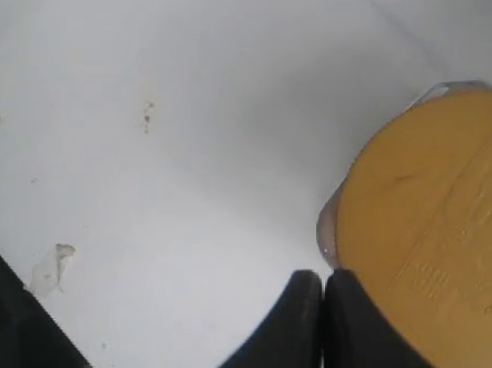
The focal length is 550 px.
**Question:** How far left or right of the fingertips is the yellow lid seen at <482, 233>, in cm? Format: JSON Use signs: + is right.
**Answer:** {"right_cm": 5.3}

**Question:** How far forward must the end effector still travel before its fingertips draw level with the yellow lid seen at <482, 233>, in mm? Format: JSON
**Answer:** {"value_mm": 59}

